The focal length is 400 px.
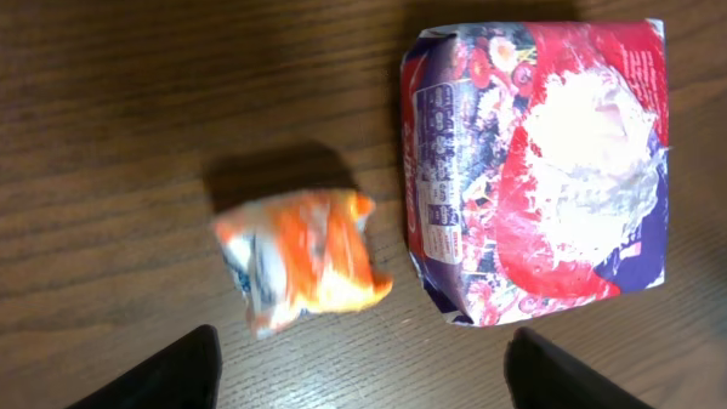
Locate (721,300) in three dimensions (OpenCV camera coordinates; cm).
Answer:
(26.6, 7.1, 29.1)

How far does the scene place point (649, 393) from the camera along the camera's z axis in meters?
0.275

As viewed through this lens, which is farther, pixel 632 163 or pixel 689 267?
pixel 689 267

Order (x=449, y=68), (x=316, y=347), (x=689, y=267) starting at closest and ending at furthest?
(x=449, y=68), (x=316, y=347), (x=689, y=267)

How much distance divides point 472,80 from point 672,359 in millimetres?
272

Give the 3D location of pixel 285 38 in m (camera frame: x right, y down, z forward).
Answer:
(-0.036, -0.078, 0.184)

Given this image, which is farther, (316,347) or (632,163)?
(316,347)

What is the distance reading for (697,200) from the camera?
0.274 m

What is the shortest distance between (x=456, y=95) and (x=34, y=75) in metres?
0.167

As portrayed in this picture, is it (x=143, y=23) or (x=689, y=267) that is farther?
(x=689, y=267)

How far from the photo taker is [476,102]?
15.2 centimetres

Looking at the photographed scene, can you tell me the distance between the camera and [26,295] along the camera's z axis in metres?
0.158

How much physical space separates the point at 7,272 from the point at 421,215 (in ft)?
0.563

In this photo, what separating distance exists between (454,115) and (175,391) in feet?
0.416

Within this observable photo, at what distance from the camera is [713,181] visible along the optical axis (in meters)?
0.277

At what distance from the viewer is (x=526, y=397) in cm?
8.6

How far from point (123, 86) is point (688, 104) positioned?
336 mm

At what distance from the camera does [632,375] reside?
10.56 inches

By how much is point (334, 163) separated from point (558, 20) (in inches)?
6.24

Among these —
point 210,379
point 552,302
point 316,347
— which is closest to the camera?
point 210,379

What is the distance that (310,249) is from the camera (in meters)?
0.160

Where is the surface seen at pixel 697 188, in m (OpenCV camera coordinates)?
(0.232, -0.011, 0.273)

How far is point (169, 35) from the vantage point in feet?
0.555
